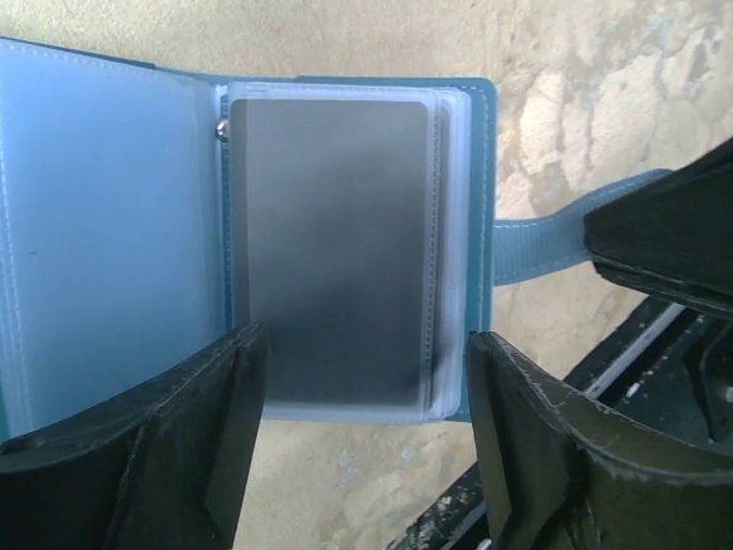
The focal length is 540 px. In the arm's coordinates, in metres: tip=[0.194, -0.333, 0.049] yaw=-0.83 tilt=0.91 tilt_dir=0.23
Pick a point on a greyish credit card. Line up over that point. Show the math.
Greyish credit card: at (333, 155)
Where the gripper would land: (359, 337)
Gap right in the image ≈ -0.007 m
Gap up in the image ≈ 0.051 m
Image right, in the arm's axes = (cos(yaw), sin(yaw)) = (cos(-0.83), sin(-0.83)) = (0.675, -0.738)
Image up, in the arm's axes = (-sin(yaw), cos(yaw)) = (0.738, 0.675)
Move = gap right × image right + gap up × image up = -0.007 × (0.675, -0.738) + 0.051 × (0.738, 0.675) = (0.033, 0.040) m
Target = tip + move = (0.194, -0.333) + (0.033, 0.040) = (0.227, -0.293) m
Distance to move = √(0.033² + 0.040²) = 0.052 m
Lined up before moving (within 0.02 m)? 0.052 ≥ 0.02, so no
